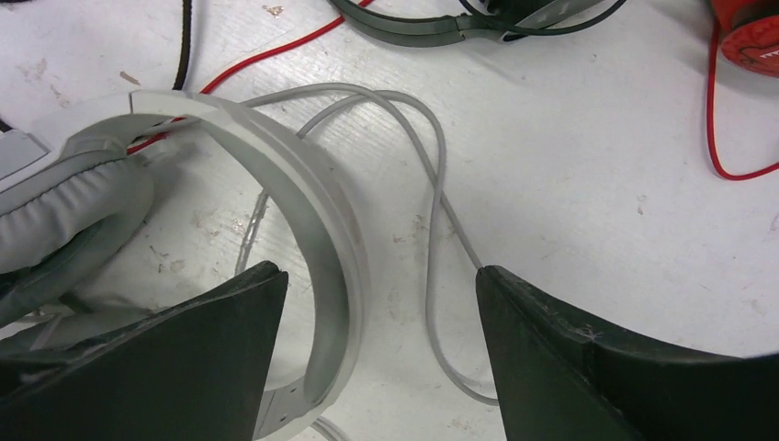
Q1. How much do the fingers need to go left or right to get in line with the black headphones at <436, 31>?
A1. right: 2.8 cm

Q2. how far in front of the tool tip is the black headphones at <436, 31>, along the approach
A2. 11.4 cm

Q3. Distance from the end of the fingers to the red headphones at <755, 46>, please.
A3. 19.7 cm

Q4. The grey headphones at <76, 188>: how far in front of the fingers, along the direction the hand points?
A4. 3.5 cm

